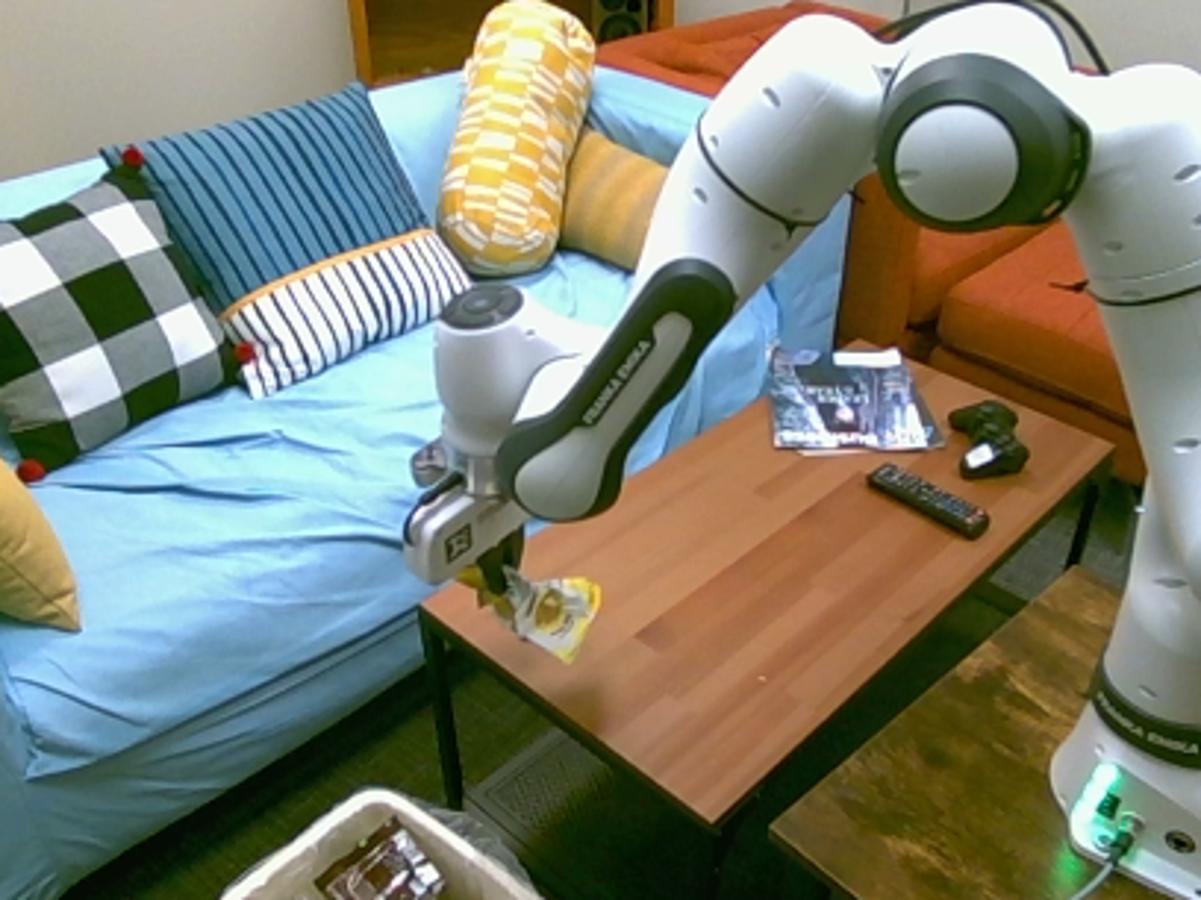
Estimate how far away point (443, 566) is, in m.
1.02
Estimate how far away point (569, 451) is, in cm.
86.2
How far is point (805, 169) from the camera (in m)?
0.76
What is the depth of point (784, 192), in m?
0.77
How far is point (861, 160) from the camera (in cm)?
77.7
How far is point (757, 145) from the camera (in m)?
0.76
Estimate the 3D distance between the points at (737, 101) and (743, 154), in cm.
3.5
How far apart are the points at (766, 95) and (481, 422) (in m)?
0.35
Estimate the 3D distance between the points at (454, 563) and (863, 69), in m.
0.54
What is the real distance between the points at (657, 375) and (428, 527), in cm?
27.5
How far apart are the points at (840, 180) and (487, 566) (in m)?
0.50
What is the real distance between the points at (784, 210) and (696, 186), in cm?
6.2
